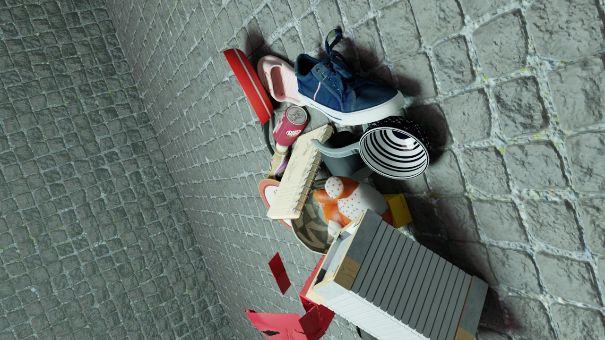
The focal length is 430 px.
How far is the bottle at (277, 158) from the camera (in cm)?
121.8
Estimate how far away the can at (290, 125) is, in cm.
108.0
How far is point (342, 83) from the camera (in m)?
0.740
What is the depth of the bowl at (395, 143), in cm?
74.6
